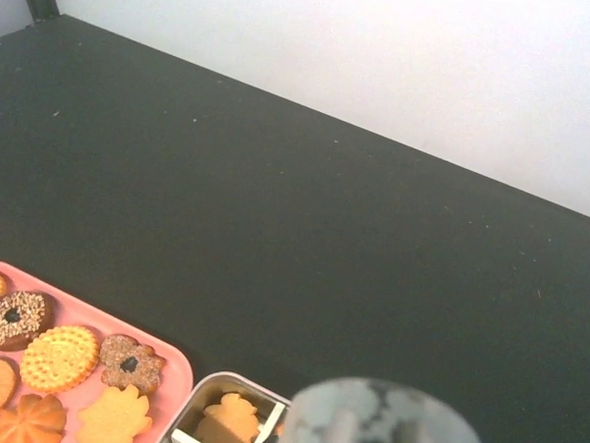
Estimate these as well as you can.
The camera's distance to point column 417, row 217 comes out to 45 cm.
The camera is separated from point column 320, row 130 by 54 cm.
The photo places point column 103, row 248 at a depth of 39 cm.
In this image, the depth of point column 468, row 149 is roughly 52 cm.
